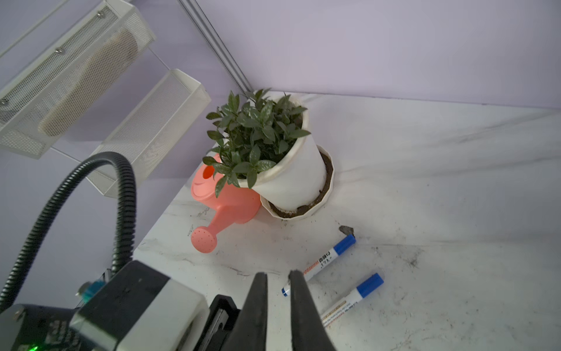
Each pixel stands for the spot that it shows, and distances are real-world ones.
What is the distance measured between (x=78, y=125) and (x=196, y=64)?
338 mm

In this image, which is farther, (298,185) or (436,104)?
(436,104)

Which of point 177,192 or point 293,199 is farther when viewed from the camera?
point 177,192

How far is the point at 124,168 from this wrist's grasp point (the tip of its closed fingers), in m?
0.11

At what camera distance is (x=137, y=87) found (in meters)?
0.52

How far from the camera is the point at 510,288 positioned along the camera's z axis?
0.674 ft

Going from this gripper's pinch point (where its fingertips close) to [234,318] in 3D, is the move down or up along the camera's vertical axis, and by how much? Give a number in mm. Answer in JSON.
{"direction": "down", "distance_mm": 64}

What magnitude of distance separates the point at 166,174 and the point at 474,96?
0.76m

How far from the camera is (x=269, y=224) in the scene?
1.300ft

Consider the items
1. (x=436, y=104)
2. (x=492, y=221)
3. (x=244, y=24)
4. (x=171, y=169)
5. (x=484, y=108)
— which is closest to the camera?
(x=492, y=221)

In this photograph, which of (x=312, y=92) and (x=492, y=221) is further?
(x=312, y=92)

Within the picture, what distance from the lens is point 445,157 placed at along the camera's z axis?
11.64 inches

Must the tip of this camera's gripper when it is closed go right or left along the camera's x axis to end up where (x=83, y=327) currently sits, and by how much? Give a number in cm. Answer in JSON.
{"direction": "left", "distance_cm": 7.7}

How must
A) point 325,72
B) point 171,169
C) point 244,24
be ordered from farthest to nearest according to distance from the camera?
point 171,169 > point 244,24 > point 325,72

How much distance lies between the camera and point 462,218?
0.25 m

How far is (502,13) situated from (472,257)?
0.27m

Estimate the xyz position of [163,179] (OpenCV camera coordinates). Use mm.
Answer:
(-373, 25, 644)

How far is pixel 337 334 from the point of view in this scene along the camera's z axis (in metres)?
0.26

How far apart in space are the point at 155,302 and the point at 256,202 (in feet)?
1.09

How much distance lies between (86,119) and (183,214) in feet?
1.03

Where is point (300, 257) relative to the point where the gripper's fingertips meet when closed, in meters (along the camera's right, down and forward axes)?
(0.039, 0.084, 0.237)

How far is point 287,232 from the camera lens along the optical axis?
1.208 feet

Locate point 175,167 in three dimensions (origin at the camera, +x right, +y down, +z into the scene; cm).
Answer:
(-33.9, -1.2, 65.9)

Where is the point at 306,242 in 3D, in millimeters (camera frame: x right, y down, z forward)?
(52, 114, 340)

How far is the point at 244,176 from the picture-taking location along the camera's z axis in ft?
0.88

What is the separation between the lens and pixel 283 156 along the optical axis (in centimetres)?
27.0

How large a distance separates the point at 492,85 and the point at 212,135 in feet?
1.33
